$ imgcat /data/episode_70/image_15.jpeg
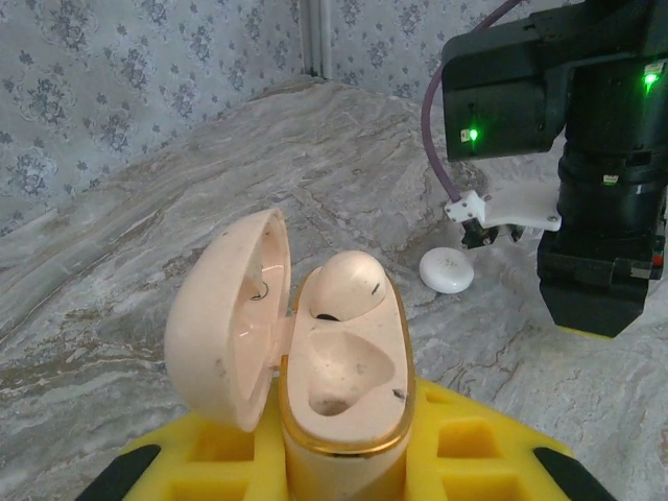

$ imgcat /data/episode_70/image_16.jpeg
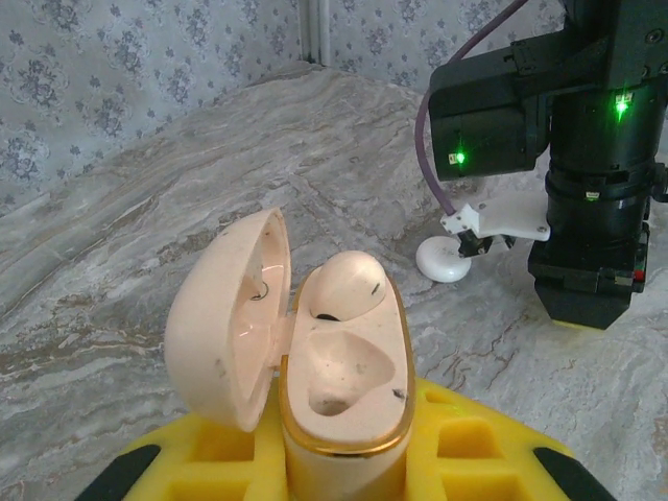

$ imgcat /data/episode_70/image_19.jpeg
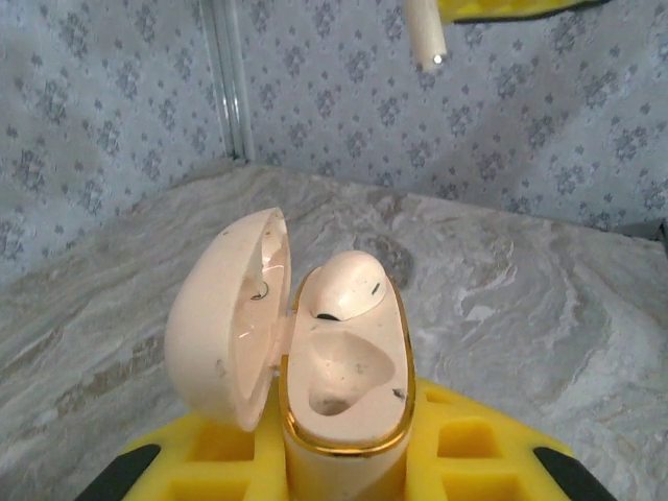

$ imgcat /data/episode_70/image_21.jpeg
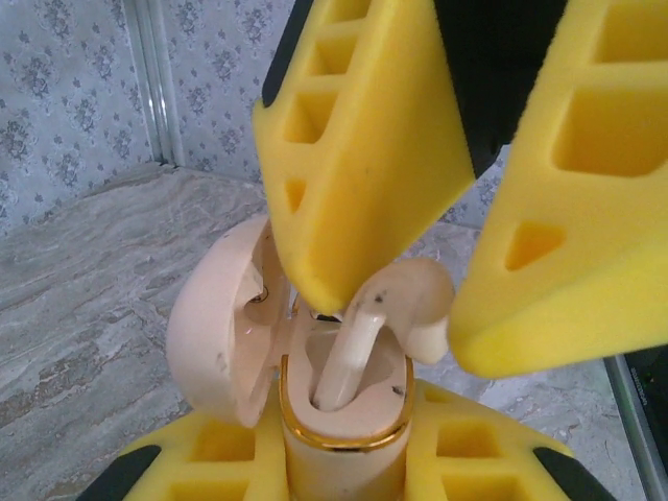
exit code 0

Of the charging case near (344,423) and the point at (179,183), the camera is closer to the charging case near (344,423).
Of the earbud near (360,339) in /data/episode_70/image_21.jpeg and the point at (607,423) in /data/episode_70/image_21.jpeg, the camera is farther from the point at (607,423) in /data/episode_70/image_21.jpeg.
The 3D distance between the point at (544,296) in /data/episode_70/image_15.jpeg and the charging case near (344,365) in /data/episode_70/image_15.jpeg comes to 10 inches.
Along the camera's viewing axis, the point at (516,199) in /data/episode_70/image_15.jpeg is 12 inches out.
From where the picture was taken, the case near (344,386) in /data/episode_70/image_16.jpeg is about 3 inches away.
